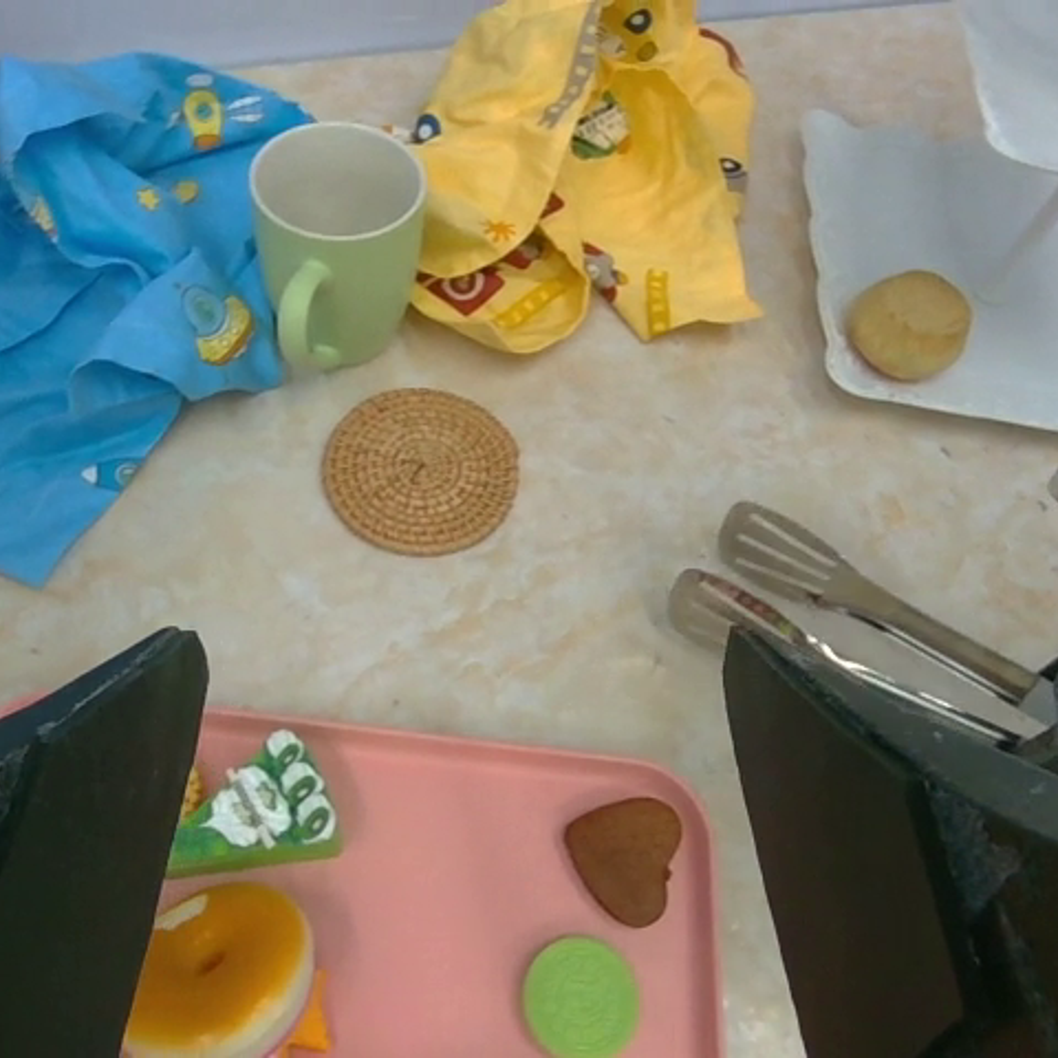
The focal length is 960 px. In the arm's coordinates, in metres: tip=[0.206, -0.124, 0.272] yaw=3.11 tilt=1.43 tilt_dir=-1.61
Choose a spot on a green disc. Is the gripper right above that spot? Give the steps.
Green disc: pixel (578, 981)
Spot straight below the gripper: (400, 934)
Error right in the image ≈ 0.068 m
Error up in the image ≈ -0.017 m
Image right, in the arm's axes = (cos(yaw), sin(yaw)) = (cos(3.11), sin(3.11)) = (-1.000, 0.032)
Image up, in the arm's axes = (-sin(yaw), cos(yaw)) = (-0.032, -1.000)
Move = error right × image right + error up × image up = 0.068 × (-1.000, 0.032) + (-0.017) × (-0.032, -1.000) = (-0.067, 0.019) m
Goal = tip + move = (0.206, -0.124) + (-0.067, 0.019) = (0.139, -0.105) m
Length of the move = √((-0.067)² + 0.019²) = 0.070 m
Lined up (within 0.02 m)? 0.070 ≥ 0.02, so no
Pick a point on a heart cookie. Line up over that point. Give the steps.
Heart cookie: pixel (622, 838)
Spot straight below the gripper: (400, 934)
Error right in the image ≈ 0.089 m
Error up in the image ≈ 0.037 m
Image right, in the arm's axes = (cos(yaw), sin(yaw)) = (cos(3.11), sin(3.11)) = (-1.000, 0.032)
Image up, in the arm's axes = (-sin(yaw), cos(yaw)) = (-0.032, -1.000)
Move = error right × image right + error up × image up = 0.089 × (-1.000, 0.032) + 0.037 × (-0.032, -1.000) = (-0.090, -0.034) m
Goal = tip + move = (0.206, -0.124) + (-0.090, -0.034) = (0.116, -0.158) m
Length of the move = √((-0.090)² + (-0.034)²) = 0.096 m
Lined up before moving (within 0.02 m)? 0.096 ≥ 0.02, so no
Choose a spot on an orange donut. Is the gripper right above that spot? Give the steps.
Orange donut: pixel (228, 970)
Spot straight below the gripper: (400, 934)
Error right in the image ≈ -0.058 m
Error up in the image ≈ -0.020 m
Image right, in the arm's axes = (cos(yaw), sin(yaw)) = (cos(3.11), sin(3.11)) = (-1.000, 0.032)
Image up, in the arm's axes = (-sin(yaw), cos(yaw)) = (-0.032, -1.000)
Move = error right × image right + error up × image up = -0.058 × (-1.000, 0.032) + (-0.020) × (-0.032, -1.000) = (0.059, 0.018) m
Goal = tip + move = (0.206, -0.124) + (0.059, 0.018) = (0.265, -0.106) m
Length of the move = √(0.059² + 0.018²) = 0.062 m
Lined up (within 0.02 m)? 0.062 ≥ 0.02, so no
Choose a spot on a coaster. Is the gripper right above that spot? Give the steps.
Coaster: pixel (422, 450)
Spot straight below the gripper: (400, 934)
Error right in the image ≈ 0.002 m
Error up in the image ≈ 0.228 m
Image right, in the arm's axes = (cos(yaw), sin(yaw)) = (cos(3.11), sin(3.11)) = (-1.000, 0.032)
Image up, in the arm's axes = (-sin(yaw), cos(yaw)) = (-0.032, -1.000)
Move = error right × image right + error up × image up = 0.002 × (-1.000, 0.032) + 0.228 × (-0.032, -1.000) = (-0.009, -0.228) m
Goal = tip + move = (0.206, -0.124) + (-0.009, -0.228) = (0.197, -0.352) m
Length of the move = √((-0.009)² + (-0.228)²) = 0.228 m
Lined up (within 0.02 m)? 0.228 ≥ 0.02, so no
